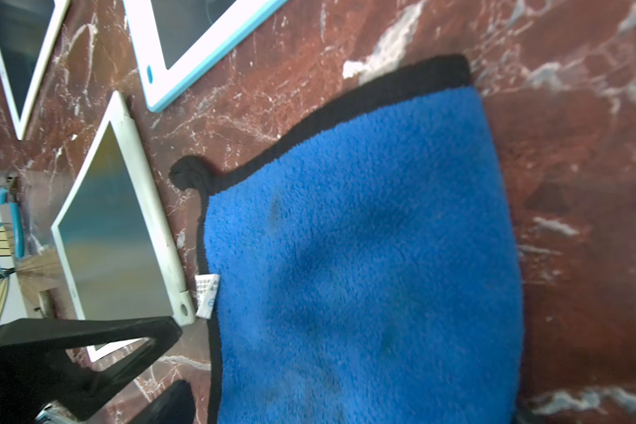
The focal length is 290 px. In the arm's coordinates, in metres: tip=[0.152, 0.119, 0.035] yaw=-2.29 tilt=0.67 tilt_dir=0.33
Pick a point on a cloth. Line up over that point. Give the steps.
Cloth: at (363, 288)
Spot straight below the gripper: (353, 374)
Gap right in the image ≈ 0.001 m
Gap up in the image ≈ 0.030 m
Image right, in the arm's axes = (cos(yaw), sin(yaw)) = (cos(-2.29), sin(-2.29)) = (-0.659, -0.752)
Image up, in the arm's axes = (-sin(yaw), cos(yaw)) = (0.752, -0.659)
Move = gap right × image right + gap up × image up = 0.001 × (-0.659, -0.752) + 0.030 × (0.752, -0.659) = (0.022, -0.021) m
Goal = tip + move = (0.152, 0.119) + (0.022, -0.021) = (0.174, 0.098) m
Distance to move = √(0.022² + (-0.021)²) = 0.030 m
Lined up already (within 0.02 m)? 0.030 ≥ 0.02, so no
